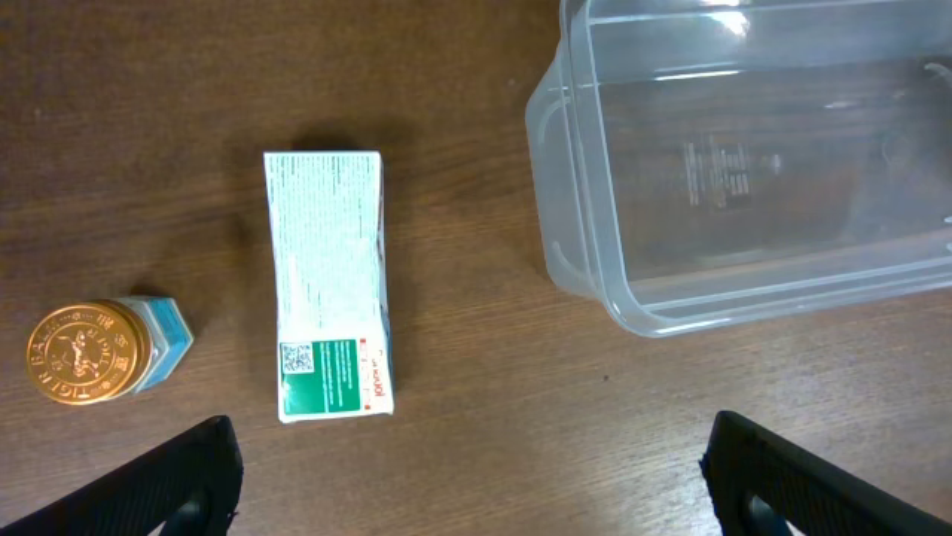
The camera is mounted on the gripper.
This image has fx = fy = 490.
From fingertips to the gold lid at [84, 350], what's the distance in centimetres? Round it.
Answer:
roughly 17 cm
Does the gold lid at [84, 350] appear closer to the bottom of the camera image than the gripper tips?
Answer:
No.
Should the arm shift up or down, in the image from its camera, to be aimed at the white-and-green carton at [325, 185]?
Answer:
Up, as the camera sees it.
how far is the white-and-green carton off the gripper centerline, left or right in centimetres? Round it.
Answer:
Should be 7 cm left.
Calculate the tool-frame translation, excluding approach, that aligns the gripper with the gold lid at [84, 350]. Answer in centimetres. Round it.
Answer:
Shift 15 cm left and 3 cm down.
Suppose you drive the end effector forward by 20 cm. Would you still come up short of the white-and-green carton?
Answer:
No
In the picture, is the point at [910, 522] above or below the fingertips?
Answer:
In the picture, the point at [910, 522] is below the fingertips.
